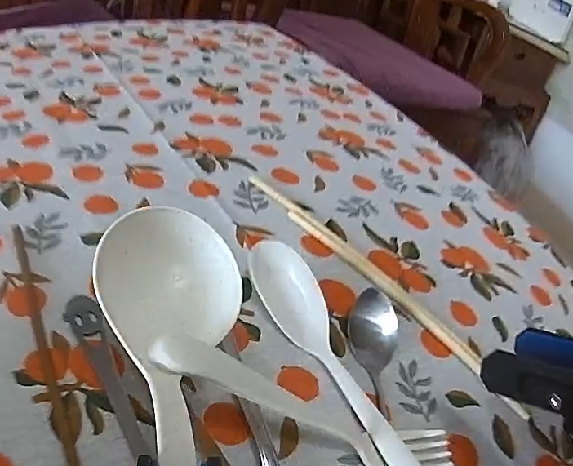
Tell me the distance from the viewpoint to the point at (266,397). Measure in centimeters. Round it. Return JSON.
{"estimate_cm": 18}
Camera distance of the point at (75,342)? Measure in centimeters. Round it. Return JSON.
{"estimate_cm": 21}
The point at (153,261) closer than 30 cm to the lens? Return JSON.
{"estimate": true}
